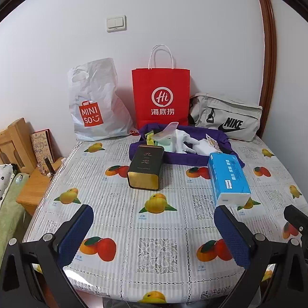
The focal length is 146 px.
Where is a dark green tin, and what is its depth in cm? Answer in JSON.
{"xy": [145, 163], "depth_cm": 37.0}
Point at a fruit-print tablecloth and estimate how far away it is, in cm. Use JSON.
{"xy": [156, 227], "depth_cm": 29.8}
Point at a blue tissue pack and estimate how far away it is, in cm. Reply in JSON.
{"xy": [228, 180], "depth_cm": 32.4}
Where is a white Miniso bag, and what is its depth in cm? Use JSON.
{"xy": [94, 101], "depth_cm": 45.4}
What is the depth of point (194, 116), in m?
0.61
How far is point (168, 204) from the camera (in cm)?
34.8
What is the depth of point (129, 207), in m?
0.34
